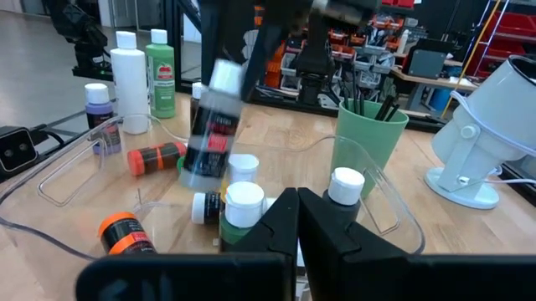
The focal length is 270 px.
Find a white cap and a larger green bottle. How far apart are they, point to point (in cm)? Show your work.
White cap: pixel (347, 183), depth ~ 21.0 cm
Larger green bottle: pixel (159, 51), depth ~ 48.2 cm
Gap across the image ~ 32.7 cm
Depth gap = 48.2 - 21.0 = 27.2 cm
Total distance = sqrt(gap across the image**2 + depth gap**2) = sqrt(32.7**2 + 27.2**2) = 42.5 cm
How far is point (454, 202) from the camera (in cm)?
39.3
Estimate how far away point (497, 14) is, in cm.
300.1
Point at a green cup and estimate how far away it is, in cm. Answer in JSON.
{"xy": [374, 134], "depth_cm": 31.7}
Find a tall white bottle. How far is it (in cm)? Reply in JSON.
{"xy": [127, 57], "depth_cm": 40.9}
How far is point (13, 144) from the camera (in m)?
0.324
